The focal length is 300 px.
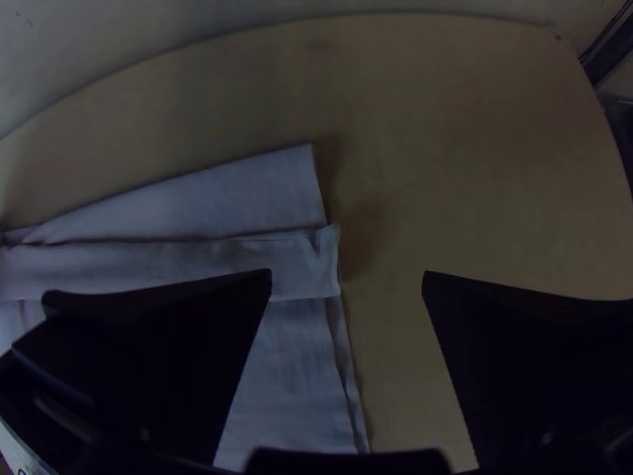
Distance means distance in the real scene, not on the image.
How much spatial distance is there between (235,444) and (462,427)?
175mm

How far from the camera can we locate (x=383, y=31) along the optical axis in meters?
0.226

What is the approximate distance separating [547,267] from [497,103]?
0.483 feet

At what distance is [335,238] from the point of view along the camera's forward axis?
20.1 cm

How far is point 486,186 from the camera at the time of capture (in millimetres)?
201

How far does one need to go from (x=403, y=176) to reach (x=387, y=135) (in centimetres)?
3.5

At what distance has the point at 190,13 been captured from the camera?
0.219 metres

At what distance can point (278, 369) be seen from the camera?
0.198 m

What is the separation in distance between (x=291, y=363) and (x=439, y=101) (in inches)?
9.07

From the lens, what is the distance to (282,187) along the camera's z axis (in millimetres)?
211

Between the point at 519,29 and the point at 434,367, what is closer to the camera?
the point at 434,367

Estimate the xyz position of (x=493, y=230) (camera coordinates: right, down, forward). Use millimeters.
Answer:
(131, -3, 197)

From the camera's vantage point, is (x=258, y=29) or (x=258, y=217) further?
(x=258, y=29)

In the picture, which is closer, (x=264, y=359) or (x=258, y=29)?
(x=264, y=359)

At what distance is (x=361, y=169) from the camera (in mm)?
212

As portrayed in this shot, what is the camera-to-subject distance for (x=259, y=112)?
22.5 centimetres

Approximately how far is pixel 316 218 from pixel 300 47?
15.7 centimetres

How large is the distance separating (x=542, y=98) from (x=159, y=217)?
14.03 inches

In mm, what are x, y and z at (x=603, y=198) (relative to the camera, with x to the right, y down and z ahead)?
(269, -27, 187)

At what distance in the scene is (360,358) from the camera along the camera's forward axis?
0.196 metres

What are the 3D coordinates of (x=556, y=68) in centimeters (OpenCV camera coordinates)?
(25.2, -17.3, 20.6)
